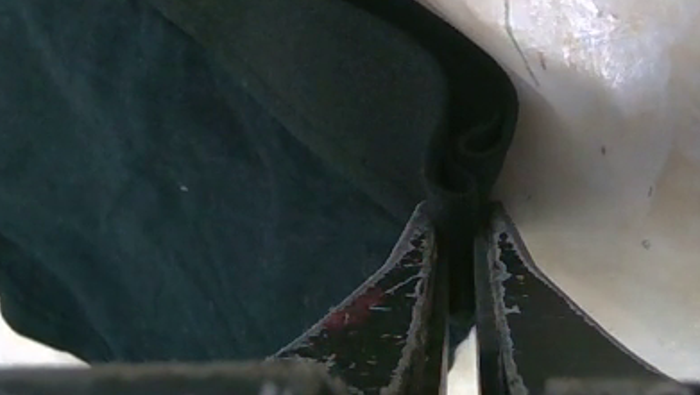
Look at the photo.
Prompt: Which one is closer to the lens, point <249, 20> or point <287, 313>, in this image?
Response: point <249, 20>

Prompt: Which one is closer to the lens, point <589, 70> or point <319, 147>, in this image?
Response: point <589, 70>

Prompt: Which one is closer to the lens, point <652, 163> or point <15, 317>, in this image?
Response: point <652, 163>

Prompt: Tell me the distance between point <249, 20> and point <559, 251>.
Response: 8.3 cm

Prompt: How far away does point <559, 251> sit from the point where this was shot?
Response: 14.4 cm

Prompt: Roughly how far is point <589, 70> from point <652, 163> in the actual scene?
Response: 1.8 cm

